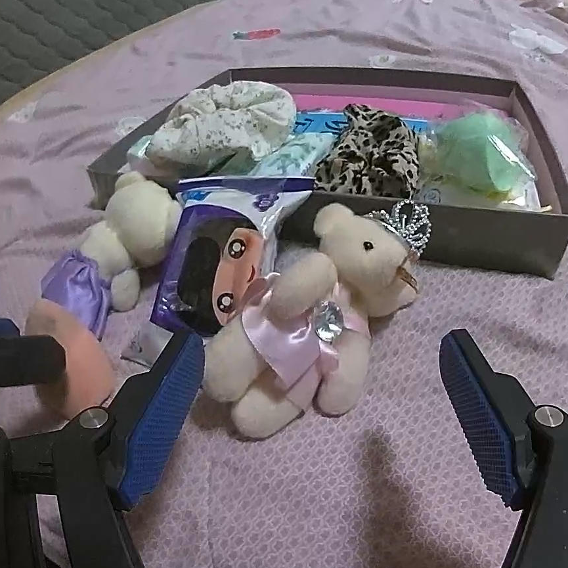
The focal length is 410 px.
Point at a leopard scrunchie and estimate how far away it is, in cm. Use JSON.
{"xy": [372, 159], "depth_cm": 22.7}
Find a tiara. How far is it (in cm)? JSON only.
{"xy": [406, 226], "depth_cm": 18.0}
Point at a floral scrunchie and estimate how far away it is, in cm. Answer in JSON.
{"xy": [228, 123], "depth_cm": 21.7}
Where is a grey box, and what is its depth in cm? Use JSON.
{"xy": [503, 238], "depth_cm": 18.8}
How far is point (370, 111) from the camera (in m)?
0.274
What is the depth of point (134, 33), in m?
0.740
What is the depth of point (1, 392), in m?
0.153
